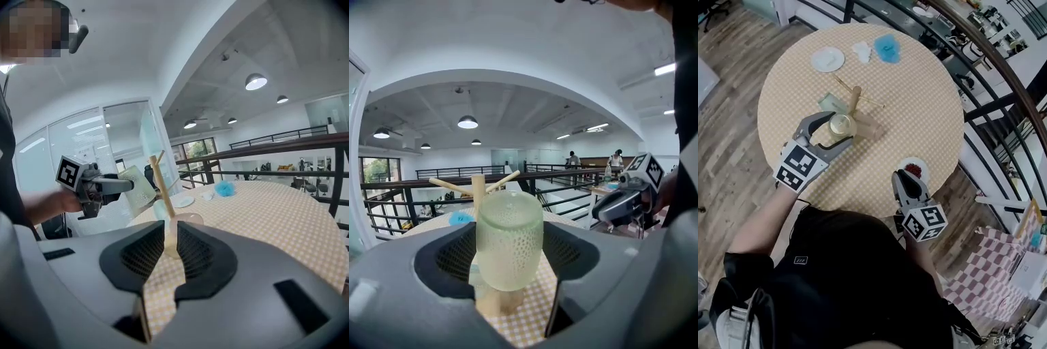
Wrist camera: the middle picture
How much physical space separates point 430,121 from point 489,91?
316.0 centimetres

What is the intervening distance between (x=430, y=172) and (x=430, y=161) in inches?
25.81

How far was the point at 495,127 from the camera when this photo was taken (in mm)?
5940

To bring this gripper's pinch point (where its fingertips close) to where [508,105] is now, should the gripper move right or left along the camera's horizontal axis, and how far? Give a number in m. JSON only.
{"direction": "left", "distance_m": 0.576}

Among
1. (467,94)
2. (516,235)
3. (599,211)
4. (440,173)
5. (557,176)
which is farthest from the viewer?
(440,173)

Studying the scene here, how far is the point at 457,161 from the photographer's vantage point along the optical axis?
5.522m

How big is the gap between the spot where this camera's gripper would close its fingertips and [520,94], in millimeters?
4211

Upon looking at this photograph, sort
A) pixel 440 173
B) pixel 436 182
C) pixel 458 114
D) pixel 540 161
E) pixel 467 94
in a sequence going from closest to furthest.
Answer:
pixel 436 182 → pixel 467 94 → pixel 458 114 → pixel 440 173 → pixel 540 161

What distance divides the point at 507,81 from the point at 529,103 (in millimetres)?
3306

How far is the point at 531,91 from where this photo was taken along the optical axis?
3022 mm

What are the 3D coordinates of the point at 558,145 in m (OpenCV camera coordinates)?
(2.618, -2.125, 7.371)

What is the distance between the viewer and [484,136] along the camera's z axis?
18.890 feet

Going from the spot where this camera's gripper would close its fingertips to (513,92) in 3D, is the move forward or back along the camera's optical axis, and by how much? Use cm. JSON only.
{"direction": "forward", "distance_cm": 288.1}

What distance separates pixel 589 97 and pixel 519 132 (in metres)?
5.611

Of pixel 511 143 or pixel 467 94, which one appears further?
pixel 511 143

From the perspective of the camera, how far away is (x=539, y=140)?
7039 millimetres

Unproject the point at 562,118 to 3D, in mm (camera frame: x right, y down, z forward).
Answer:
(2064, -2828, 4818)

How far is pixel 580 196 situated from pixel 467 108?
4790 millimetres

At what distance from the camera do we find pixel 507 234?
0.257 feet

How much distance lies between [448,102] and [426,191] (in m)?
5.829

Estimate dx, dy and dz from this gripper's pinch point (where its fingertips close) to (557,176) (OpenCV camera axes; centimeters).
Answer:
(42.5, -2.9, 115.4)

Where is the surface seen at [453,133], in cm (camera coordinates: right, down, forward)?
(-398.8, -240.7, 489.2)

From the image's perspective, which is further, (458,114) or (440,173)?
(440,173)

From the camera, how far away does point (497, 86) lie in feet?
8.440

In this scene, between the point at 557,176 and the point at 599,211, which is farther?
the point at 557,176

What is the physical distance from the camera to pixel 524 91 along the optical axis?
3.004m

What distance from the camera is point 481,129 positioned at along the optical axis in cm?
555.8
